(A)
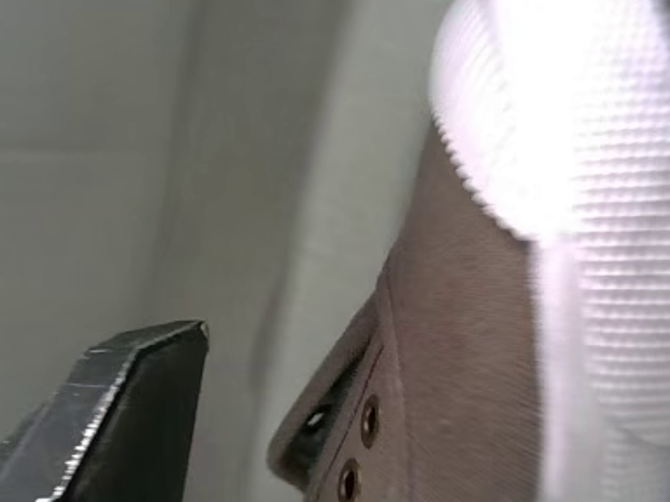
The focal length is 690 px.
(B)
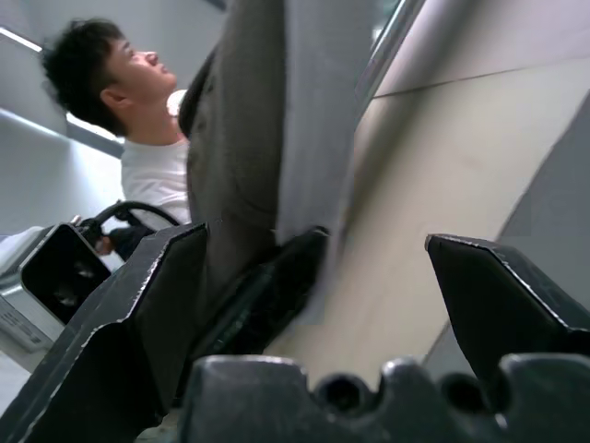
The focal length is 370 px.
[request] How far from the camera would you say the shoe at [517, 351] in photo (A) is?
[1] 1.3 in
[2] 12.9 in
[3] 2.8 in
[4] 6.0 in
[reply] [3]
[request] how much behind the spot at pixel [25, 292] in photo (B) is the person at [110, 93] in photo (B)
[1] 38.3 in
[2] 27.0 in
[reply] [2]
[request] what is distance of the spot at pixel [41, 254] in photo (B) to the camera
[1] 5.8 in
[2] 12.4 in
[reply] [1]
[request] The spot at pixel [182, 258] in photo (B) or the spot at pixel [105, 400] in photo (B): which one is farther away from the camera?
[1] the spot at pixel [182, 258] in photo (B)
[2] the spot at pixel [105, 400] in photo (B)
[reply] [1]
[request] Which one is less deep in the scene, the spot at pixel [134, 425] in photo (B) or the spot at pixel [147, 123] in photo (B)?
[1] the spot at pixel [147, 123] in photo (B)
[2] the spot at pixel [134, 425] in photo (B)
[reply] [2]
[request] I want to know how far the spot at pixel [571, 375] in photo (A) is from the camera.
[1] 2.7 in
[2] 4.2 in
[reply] [1]
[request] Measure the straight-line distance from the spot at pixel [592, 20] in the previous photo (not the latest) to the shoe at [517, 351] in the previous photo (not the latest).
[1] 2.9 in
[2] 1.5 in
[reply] [2]
